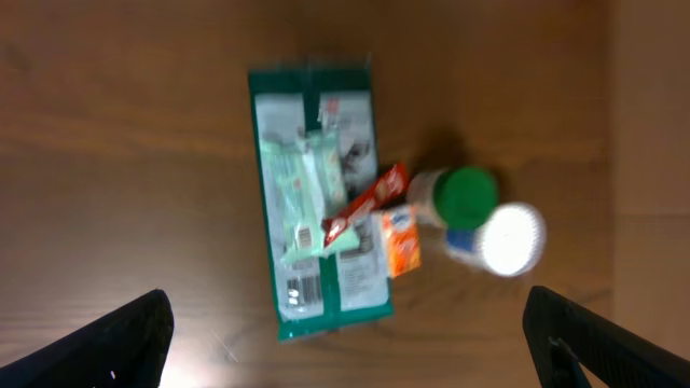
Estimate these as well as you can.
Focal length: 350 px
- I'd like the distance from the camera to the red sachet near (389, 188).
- I'd estimate 40.9 cm.
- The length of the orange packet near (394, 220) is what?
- I'd say 7.5 cm.
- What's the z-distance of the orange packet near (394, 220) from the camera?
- Estimated at 38.3 cm.
